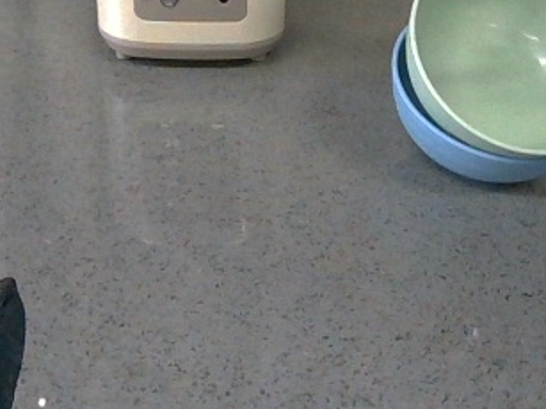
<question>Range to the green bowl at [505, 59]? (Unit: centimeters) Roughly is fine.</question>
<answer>48</answer>
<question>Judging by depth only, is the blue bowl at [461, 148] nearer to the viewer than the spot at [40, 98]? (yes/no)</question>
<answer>yes</answer>
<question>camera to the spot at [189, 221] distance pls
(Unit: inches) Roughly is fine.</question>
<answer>16</answer>
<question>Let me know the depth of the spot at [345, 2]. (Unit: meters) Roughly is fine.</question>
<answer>0.71</answer>
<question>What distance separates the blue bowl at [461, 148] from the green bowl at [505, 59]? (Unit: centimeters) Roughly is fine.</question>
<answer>10</answer>
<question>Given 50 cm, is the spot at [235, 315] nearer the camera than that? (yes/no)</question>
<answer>yes</answer>
